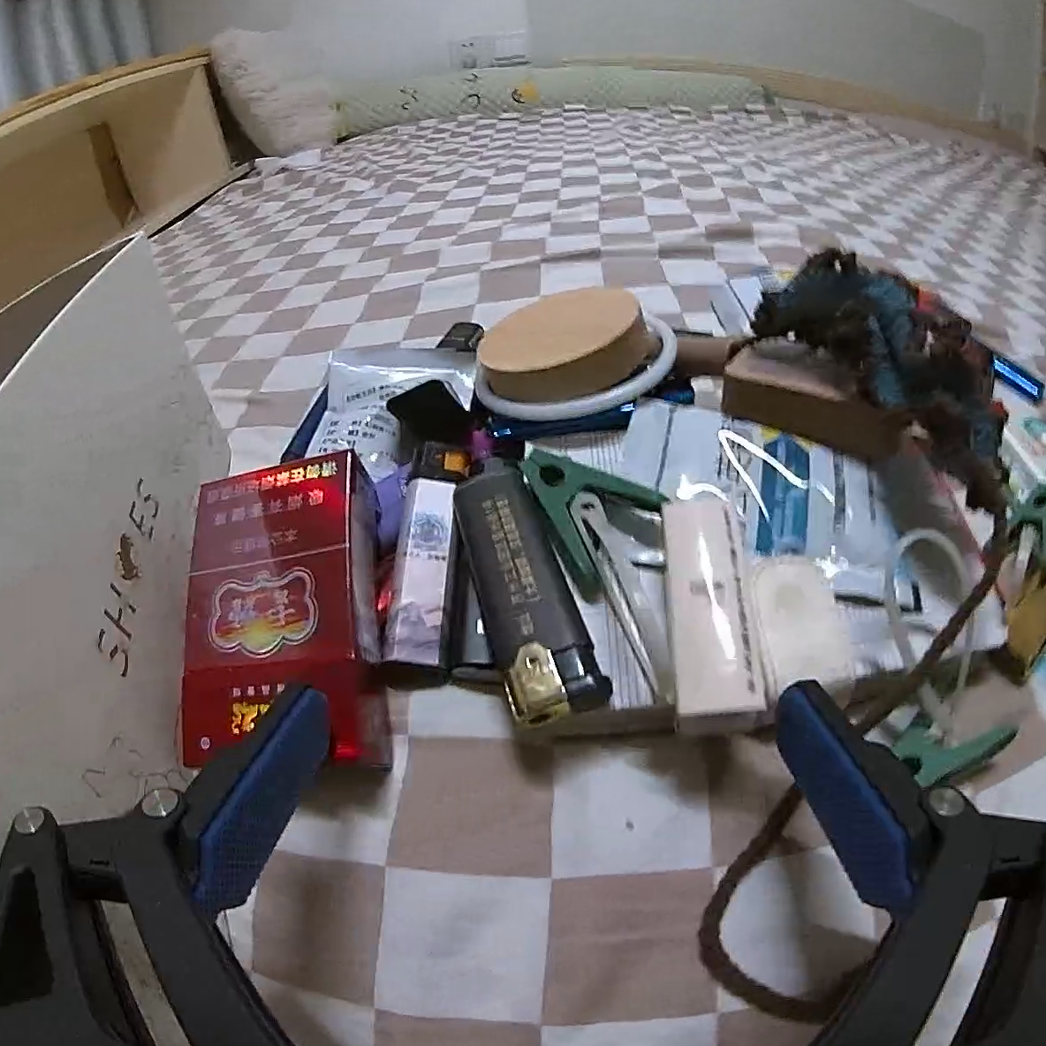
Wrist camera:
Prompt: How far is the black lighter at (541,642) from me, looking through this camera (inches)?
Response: 5.1 inches

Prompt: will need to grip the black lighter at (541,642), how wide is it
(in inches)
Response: 0.9 inches

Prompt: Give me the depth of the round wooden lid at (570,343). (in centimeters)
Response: 18.7 centimeters

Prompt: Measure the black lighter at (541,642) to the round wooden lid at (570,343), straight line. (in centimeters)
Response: 11.1 centimeters

